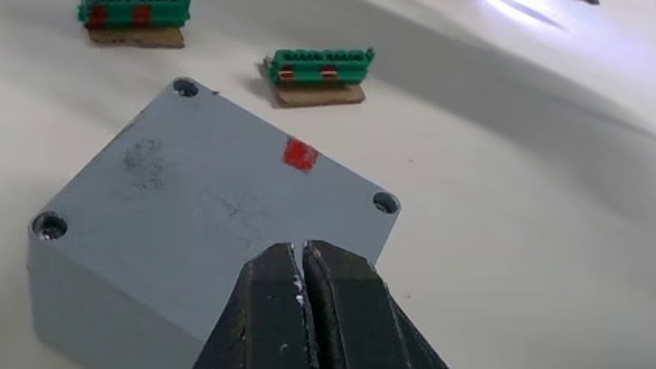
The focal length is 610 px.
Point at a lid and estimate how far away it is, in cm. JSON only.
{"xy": [227, 177], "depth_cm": 15.4}
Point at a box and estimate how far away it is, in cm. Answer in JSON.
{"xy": [110, 300], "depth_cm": 13.2}
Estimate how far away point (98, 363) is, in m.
0.158
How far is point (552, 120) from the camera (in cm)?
29.8
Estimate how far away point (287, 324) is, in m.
0.069
